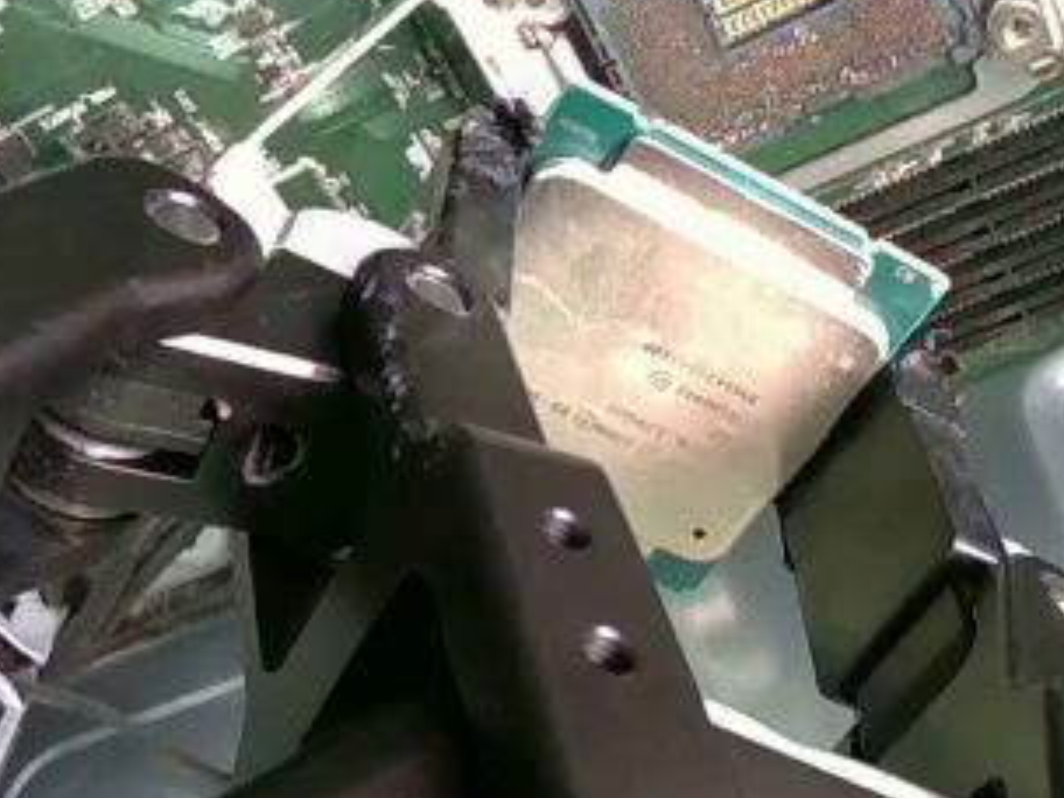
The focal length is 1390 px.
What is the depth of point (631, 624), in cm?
8.4
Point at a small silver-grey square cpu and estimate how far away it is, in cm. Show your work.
Position in the image: (705, 337)
Edges: (523, 176), (822, 440)
Size in pixels = √((822 − 523)² + (440 − 176)²) = 399 px
Real size ≈ 4.4 cm
Depth = focal length × real size / size in pixels = 1390 × 4.4 / 399 = 15.3 cm
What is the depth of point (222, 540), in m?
0.320
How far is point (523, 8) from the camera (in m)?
0.227
